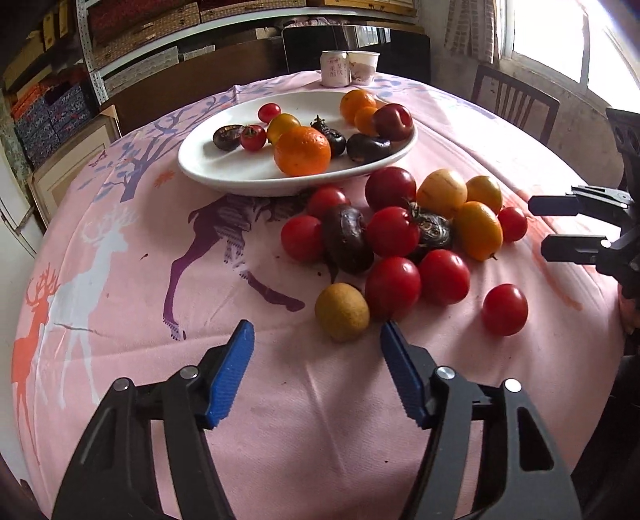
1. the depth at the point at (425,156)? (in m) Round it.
0.24 metres
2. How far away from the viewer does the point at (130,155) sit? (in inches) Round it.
13 inches
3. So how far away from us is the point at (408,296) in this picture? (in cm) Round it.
11 centimetres
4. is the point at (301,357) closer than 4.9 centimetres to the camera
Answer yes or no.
No
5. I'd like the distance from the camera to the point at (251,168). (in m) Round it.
0.22 metres
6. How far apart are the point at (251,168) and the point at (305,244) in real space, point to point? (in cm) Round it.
13 centimetres
